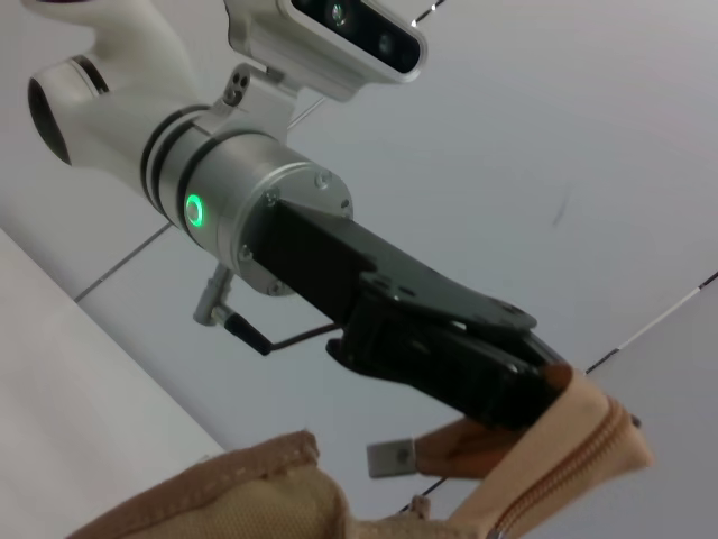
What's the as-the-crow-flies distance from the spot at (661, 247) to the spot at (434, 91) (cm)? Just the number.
28.0
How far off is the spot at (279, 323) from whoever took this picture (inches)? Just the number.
27.5
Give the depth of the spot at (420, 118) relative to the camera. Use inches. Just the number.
26.1
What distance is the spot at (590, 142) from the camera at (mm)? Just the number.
675
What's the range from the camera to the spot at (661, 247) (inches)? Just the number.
27.4
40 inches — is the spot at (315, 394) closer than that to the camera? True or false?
true
